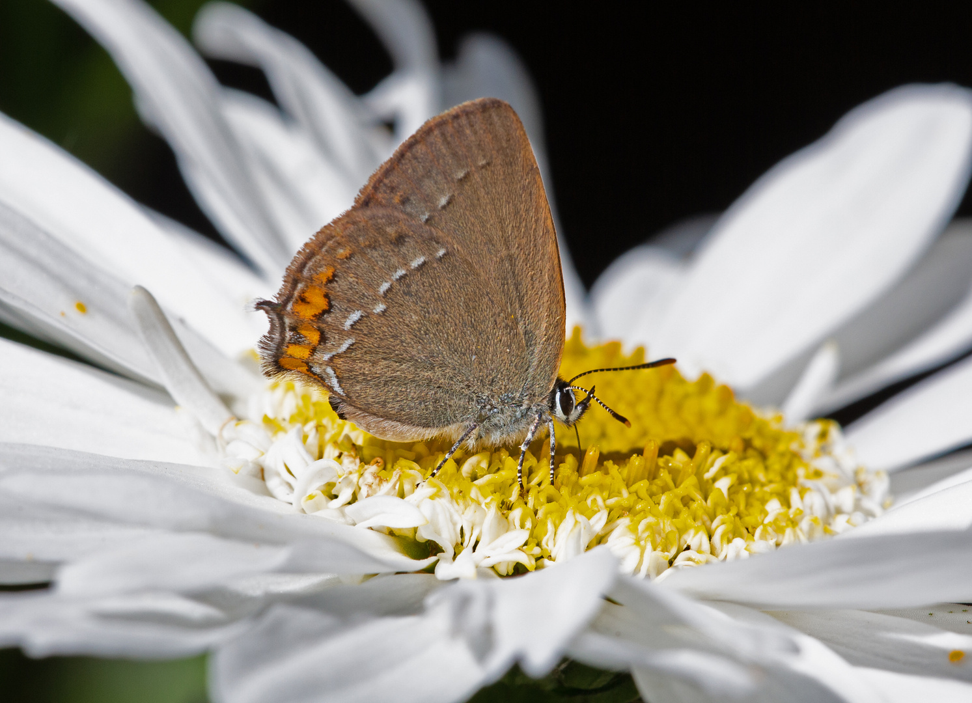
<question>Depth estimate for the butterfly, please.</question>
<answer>6.5cm or so.</answer>
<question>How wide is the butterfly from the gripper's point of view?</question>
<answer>About 1.8cm across.</answer>
